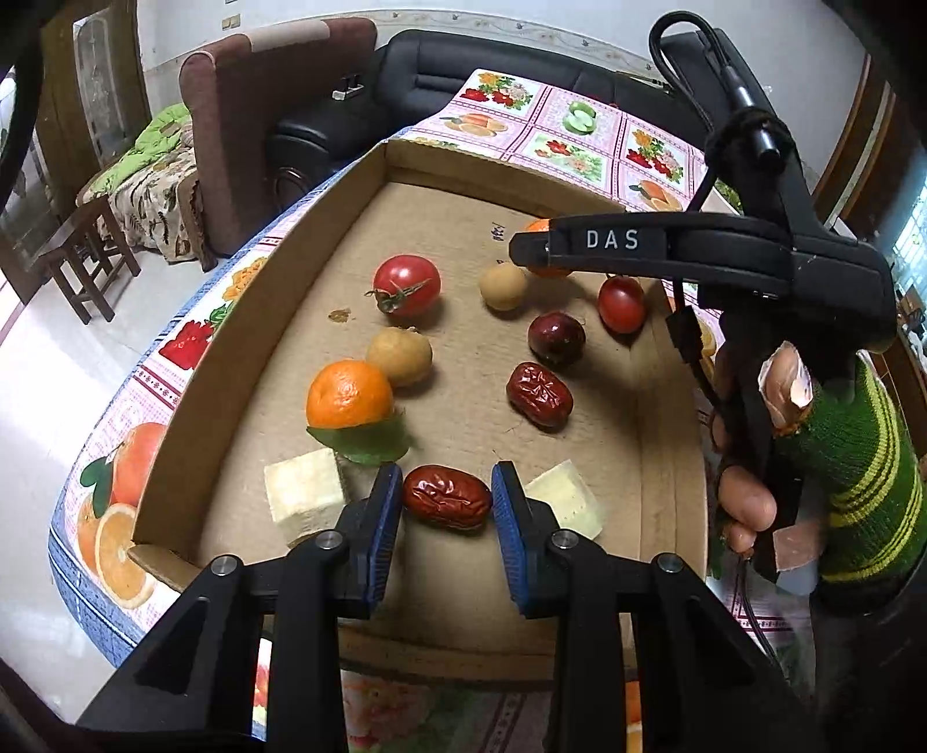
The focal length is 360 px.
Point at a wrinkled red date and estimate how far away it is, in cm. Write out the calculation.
Location: (536, 393)
Opposite edges: (512, 373), (568, 417)
Size in the image = √((568 - 512)² + (417 - 373)²) = 71 px
Actual size ≈ 3.1 cm
Depth = focal length × actual size / size in the image = 360 × 3.1 / 71 = 15.7 cm
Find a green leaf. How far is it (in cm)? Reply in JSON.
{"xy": [378, 443], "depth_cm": 12.0}
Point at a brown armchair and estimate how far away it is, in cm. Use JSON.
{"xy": [233, 110], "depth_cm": 73.1}
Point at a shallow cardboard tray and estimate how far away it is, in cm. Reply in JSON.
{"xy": [445, 618], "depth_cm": 11.1}
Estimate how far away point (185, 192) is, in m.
0.936
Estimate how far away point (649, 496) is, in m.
0.144
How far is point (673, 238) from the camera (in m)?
0.076
